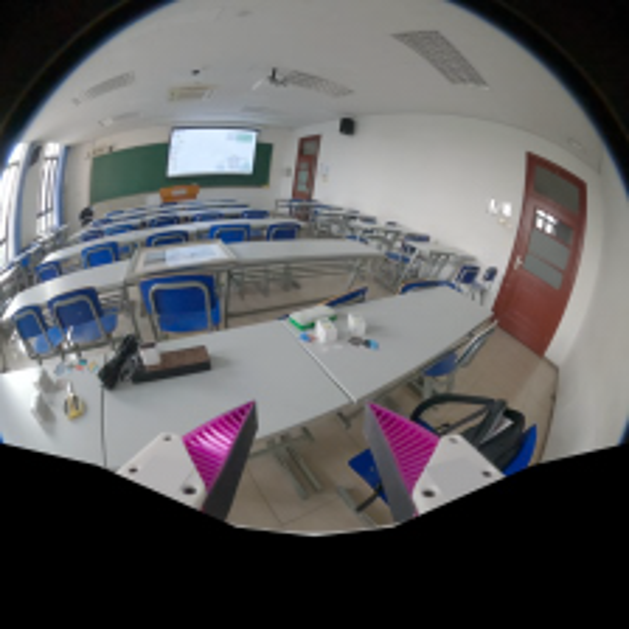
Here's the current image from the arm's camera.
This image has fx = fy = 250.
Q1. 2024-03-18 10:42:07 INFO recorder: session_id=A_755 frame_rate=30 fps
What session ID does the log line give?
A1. A_755

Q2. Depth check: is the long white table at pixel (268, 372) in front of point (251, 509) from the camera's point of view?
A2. Yes.

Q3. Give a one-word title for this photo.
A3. Classroom

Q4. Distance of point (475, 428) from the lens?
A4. 21.4 in.

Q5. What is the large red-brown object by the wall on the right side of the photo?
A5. It is a door with glass panels.

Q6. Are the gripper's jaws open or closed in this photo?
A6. They are open.

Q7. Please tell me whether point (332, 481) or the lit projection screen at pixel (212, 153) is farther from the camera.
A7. The lit projection screen at pixel (212, 153).

